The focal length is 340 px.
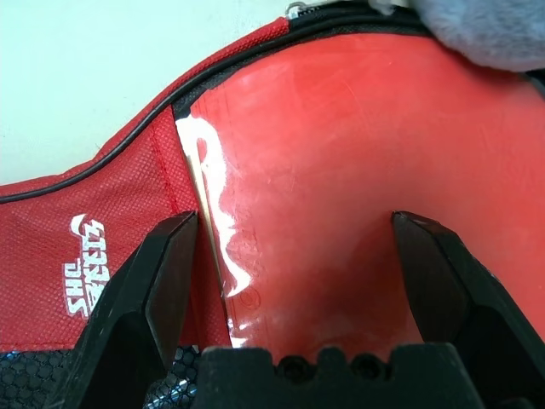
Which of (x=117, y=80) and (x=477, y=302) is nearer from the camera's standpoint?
(x=477, y=302)

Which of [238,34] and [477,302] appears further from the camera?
[238,34]

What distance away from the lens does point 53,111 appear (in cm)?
13.6

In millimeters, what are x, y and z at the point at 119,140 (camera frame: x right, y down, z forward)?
(-53, -23, 121)

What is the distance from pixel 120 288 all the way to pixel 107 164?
5.7 cm

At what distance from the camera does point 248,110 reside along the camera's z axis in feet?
0.401

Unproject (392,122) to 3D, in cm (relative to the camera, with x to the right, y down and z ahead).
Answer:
(4.6, -3.0, 12.4)

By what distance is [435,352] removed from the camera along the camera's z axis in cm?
6.1

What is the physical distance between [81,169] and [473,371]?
0.434ft

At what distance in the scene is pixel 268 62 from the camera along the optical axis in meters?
0.125

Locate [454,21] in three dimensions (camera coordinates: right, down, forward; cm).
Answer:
(6.9, -6.8, 12.3)

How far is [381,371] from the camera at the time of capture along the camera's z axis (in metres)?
0.059

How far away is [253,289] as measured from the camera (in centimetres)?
11.5

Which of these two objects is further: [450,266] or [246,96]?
[246,96]

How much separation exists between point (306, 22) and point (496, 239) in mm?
107

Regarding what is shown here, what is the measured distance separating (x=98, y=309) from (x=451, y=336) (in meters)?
0.084

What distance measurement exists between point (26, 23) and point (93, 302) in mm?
119

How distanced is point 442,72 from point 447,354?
10.9cm

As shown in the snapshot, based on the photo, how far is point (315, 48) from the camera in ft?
0.413

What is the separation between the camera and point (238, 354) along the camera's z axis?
0.061m

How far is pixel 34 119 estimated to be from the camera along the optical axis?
136 mm
